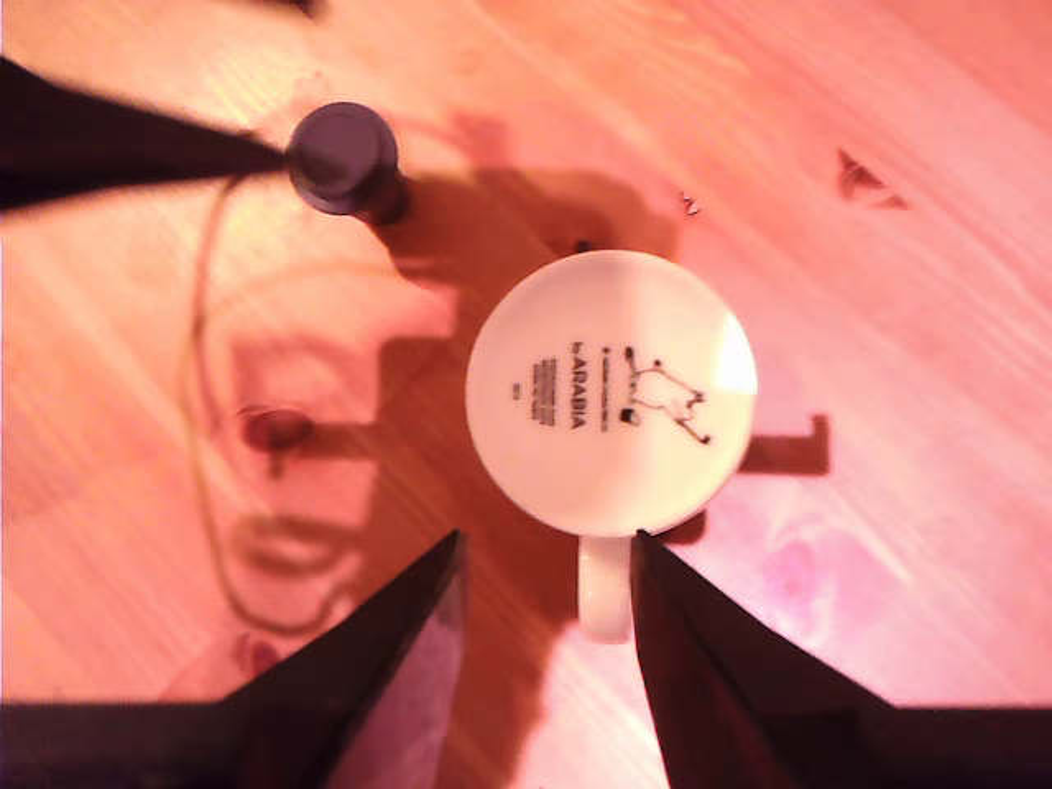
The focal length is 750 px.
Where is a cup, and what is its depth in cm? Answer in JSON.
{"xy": [612, 382], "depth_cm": 18.2}
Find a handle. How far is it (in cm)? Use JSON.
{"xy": [604, 595], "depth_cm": 18.5}
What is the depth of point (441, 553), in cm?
11.9
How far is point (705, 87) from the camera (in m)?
0.268
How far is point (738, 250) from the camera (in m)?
0.261
